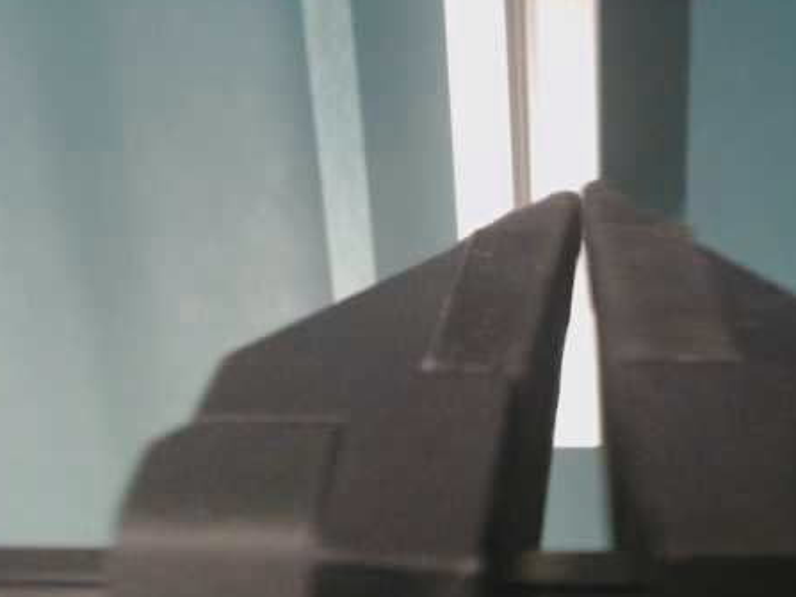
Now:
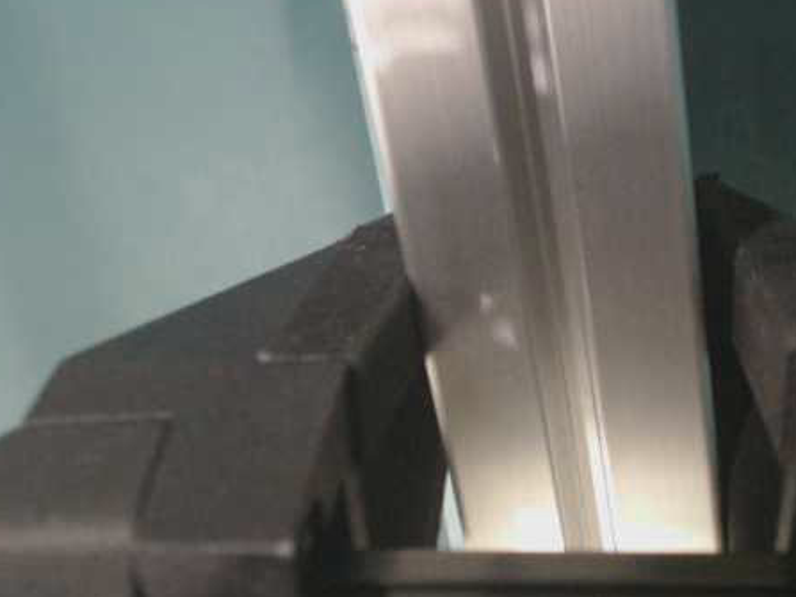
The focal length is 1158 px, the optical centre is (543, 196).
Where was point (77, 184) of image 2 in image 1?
[84, 0]
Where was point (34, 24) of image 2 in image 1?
out of view
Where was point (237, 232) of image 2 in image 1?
[190, 44]
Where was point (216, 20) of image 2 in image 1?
out of view
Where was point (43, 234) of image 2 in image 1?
[57, 33]
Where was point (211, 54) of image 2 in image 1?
out of view
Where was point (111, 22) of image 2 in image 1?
out of view
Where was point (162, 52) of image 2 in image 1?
out of view
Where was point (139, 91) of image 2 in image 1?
out of view
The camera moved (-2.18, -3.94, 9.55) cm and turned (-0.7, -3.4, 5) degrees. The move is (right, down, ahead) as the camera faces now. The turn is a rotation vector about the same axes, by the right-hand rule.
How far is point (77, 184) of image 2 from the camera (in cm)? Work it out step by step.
Same point in image 1: (84, 0)
Lens distortion: small
With the camera's turn undone = (84, 0) rotated by (0.7, 3.4, -5) degrees = (145, 27)
Parallax in y = 27 - 184 = -157 px
Pixels from centre = 27 - 196 = -169 px
Depth = (focal length * move down - pixels from centre * move ahead) / parallax = (1158 * (-3.94) - (-169) * 9.55) / (-157) = (-4562.52 - (-1613.95)) / (-157) = -2948.57 / (-157) = 18.8 cm
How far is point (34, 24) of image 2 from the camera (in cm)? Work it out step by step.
Same point in image 1: out of view, so can't triangulate
Estimated depth ~ 17.5 cm
